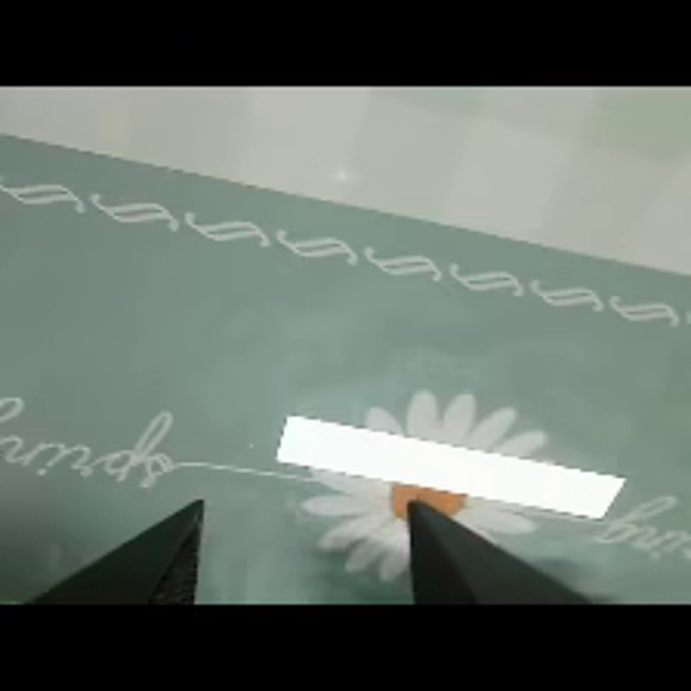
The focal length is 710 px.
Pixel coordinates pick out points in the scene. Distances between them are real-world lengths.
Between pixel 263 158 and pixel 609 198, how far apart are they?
0.435 ft

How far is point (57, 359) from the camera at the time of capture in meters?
0.299

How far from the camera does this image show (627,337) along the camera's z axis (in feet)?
1.000

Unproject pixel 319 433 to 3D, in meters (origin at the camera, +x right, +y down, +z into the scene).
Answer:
(0.009, 0.022, 0.326)

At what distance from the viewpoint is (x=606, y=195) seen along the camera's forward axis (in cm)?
27.1

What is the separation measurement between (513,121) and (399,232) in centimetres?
5.6

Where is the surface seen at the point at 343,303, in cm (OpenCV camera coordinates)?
(1.8, -3.4, 29.3)

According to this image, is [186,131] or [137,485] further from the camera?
[137,485]

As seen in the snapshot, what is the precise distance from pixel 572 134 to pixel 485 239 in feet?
0.155

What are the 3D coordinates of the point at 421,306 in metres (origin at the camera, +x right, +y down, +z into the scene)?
(0.050, -0.033, 0.295)

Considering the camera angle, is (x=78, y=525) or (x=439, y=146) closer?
(x=439, y=146)

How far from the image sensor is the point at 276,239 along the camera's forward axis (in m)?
0.276

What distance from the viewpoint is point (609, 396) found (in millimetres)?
321

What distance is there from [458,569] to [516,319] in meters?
0.170

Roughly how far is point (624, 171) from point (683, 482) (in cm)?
16.7

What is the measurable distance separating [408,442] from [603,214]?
12.8 centimetres

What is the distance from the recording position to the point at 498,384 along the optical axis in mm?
316

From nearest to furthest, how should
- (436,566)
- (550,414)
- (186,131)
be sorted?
(436,566), (186,131), (550,414)

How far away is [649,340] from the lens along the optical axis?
0.306 metres

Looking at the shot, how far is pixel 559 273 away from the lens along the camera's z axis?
28.8 cm

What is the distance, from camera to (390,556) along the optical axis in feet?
1.212

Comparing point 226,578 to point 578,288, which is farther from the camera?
point 226,578

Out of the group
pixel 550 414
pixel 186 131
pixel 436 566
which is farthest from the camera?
pixel 550 414
